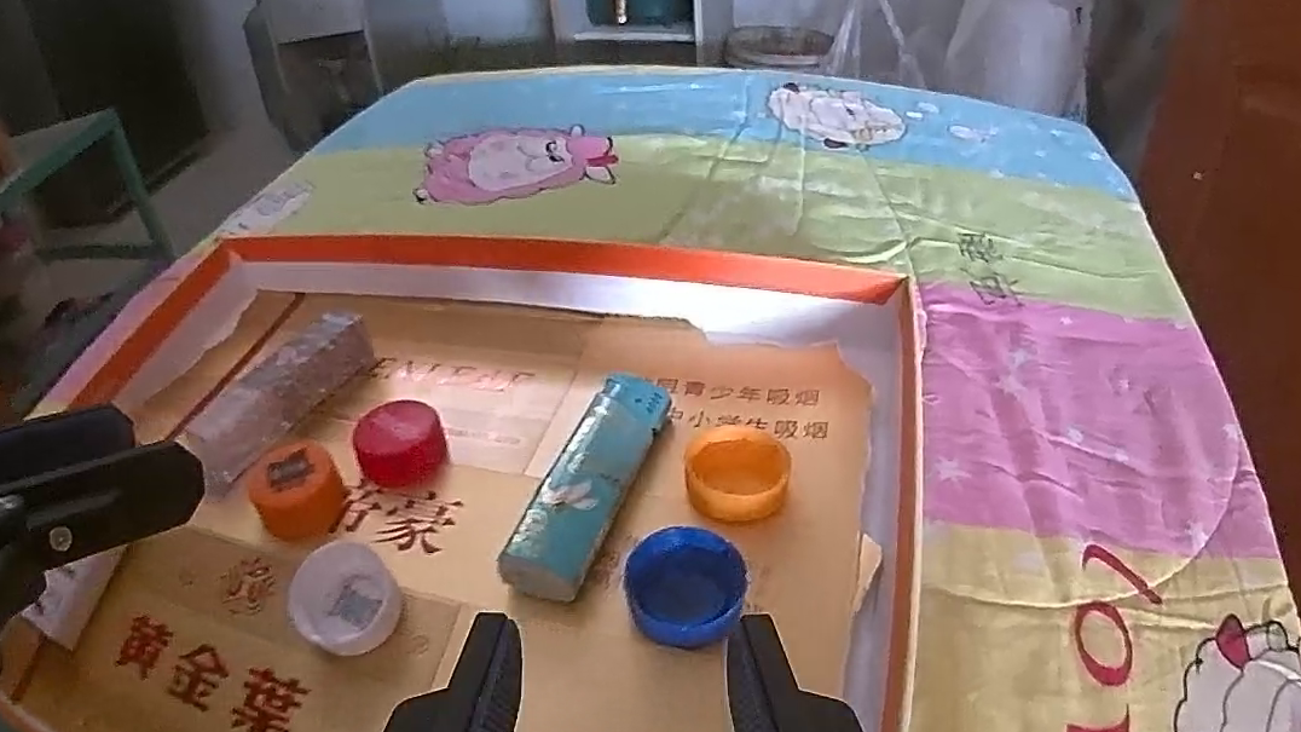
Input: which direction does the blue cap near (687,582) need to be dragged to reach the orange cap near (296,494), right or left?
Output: left
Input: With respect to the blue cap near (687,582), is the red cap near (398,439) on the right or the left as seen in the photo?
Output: left
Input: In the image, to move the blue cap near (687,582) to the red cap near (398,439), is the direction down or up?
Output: up
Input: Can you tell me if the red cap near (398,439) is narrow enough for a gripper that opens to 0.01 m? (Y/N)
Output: N
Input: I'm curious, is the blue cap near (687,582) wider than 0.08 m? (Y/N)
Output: N
